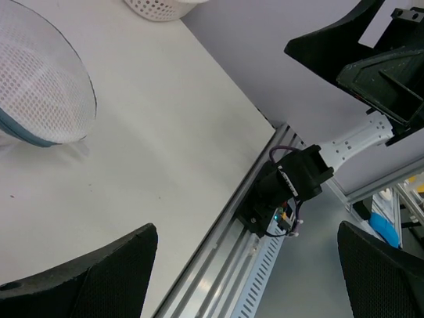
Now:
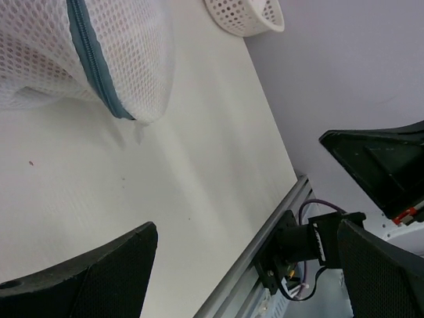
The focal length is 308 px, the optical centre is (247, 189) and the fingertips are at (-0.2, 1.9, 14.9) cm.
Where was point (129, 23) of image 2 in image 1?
[19, 81]
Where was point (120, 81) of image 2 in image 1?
[30, 124]
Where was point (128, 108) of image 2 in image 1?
[48, 138]
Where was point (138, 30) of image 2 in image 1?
[29, 83]
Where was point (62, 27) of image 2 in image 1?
out of view
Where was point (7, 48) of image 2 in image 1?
out of view
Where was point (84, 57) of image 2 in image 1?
out of view
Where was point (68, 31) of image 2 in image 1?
out of view
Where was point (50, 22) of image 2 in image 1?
out of view
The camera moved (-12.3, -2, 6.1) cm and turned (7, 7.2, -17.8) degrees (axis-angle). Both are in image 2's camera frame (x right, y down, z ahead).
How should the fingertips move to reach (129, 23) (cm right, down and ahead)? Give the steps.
Same point in image 1: (19, 81)
Lens distortion: small
With the camera's turn undone = (19, 81) rotated by (-7, -7.2, 17.8) degrees = (10, 40)
Disparity in x = 10 - 129 = -119 px
Pixels from centre = 10 - 247 = -237 px
Depth = (focal length * move right - pixels from centre * move ahead) / disparity = (308 * (-12.3) - (-237) * 6.1) / (-119) = (-3788.4 - (-1445.7)) / (-119) = -2342.7 / (-119) = 19.7 cm
Right of the camera ≈ -7.7 cm
Down from the camera ≈ -10.8 cm
From the fingertips = (right, down, depth) - fingertips = (-7.7, -10.8, 19.7) - (-0.2, 1.9, 14.9) = (-7.5, -12.7, 4.8) cm
Would closing now pinch that exact spot? no
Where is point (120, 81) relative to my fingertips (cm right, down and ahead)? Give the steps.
Same point in image 1: (30, 124)
Lens distortion: small
With the camera's turn undone = (30, 124) rotated by (-7, -7.2, 17.8) degrees = (3, 85)
Disparity in x = 3 - 120 = -117 px
Pixels from centre = 3 - 247 = -244 px
Depth = (focal length * move right - pixels from centre * move ahead) / disparity = (308 * (-12.3) - (-244) * 6.1) / (-117) = (-3788.4 - (-1488.4)) / (-117) = -2300 / (-117) = 19.7 cm
Right of the camera = (x - centre x) * depth / focal length = (120 - 247) * 19.7 / 308 = -8.1 cm
Down from the camera = (y - centre y) * depth / focal length = (81 - 189) * 19.7 / 308 = -6.9 cm
From the fingertips = (right, down, depth) - fingertips = (-8.1, -6.9, 19.7) - (-0.2, 1.9, 14.9) = (-7.9, -8.8, 4.8) cm
Would closing now pinch that exact spot? no
